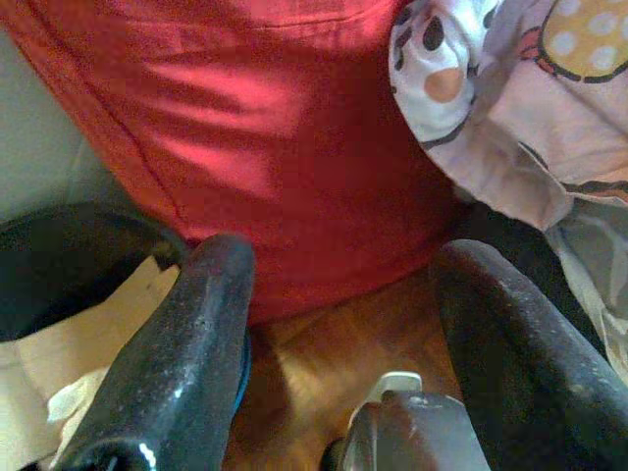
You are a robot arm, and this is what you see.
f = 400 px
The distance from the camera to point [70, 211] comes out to 16.3 inches.
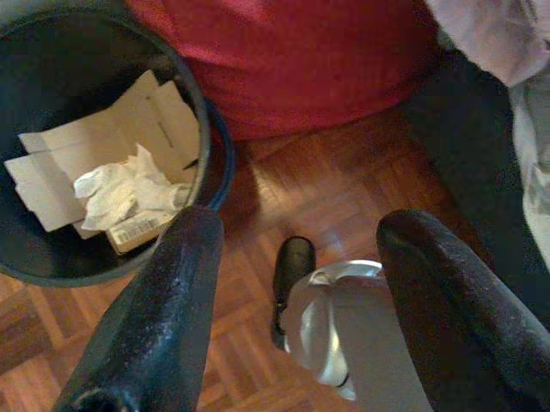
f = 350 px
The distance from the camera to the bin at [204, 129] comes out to 15.1 inches.
